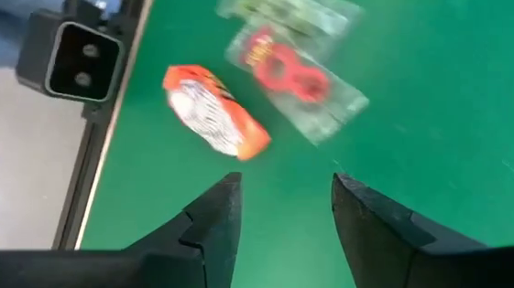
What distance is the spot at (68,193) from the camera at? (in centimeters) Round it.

22 cm

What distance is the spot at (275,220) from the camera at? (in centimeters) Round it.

18 cm

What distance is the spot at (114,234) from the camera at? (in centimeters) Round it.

21 cm

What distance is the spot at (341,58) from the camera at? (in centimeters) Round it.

17 cm

